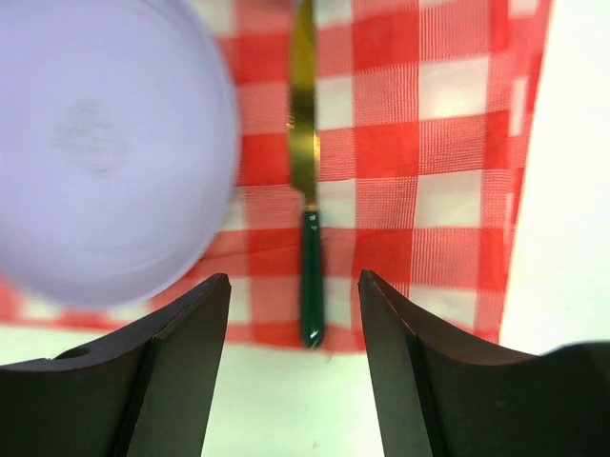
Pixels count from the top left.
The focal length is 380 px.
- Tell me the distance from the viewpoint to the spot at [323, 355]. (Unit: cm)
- 23.6 cm
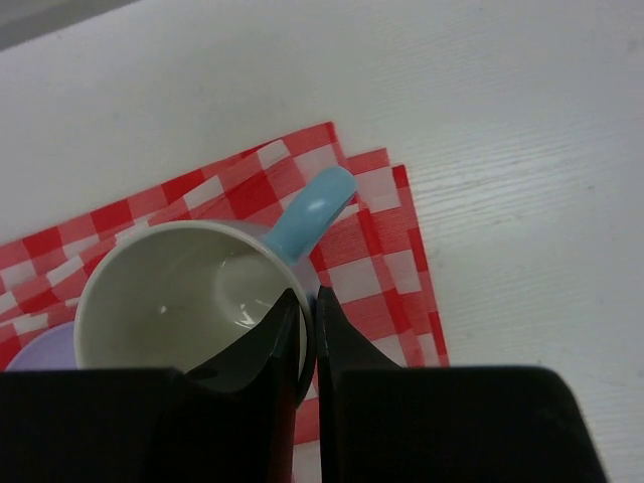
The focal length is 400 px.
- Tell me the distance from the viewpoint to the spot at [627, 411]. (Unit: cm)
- 25.0 cm
